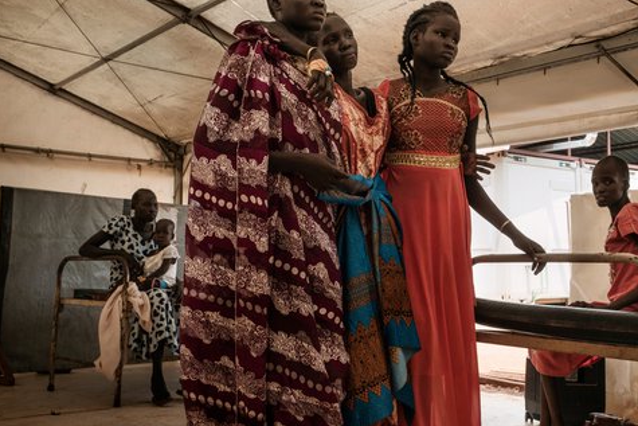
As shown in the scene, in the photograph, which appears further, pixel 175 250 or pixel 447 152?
pixel 175 250

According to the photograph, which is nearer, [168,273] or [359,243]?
[359,243]

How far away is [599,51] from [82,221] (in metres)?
5.37

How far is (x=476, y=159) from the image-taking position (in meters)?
2.45

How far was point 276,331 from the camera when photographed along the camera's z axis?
5.95 feet

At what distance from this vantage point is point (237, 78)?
6.22 feet

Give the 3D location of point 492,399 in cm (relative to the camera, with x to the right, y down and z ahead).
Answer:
(147, 158, 531)

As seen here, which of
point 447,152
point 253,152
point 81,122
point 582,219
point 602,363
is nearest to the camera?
point 253,152

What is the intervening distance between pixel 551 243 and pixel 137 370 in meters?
9.25

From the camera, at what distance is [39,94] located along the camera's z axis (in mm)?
9588

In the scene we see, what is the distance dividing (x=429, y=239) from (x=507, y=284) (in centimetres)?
1077

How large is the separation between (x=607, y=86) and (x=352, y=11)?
2.28 metres

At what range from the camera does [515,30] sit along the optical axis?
17.1 ft

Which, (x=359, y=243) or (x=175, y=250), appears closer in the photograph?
(x=359, y=243)

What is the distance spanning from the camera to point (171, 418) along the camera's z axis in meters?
4.26

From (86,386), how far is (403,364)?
4.39 metres

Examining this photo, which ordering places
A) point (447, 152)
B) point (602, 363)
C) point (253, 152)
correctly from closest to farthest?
point (253, 152) → point (447, 152) → point (602, 363)

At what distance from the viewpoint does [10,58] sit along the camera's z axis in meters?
9.09

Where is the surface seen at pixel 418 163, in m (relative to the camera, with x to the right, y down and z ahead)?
(0.37, -0.18, 2.33)

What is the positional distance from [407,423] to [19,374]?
212 inches

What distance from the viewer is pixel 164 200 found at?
10.8 meters

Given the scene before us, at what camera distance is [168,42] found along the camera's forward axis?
24.4 ft

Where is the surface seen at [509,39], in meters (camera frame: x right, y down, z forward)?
(1.65, -1.50, 5.34)
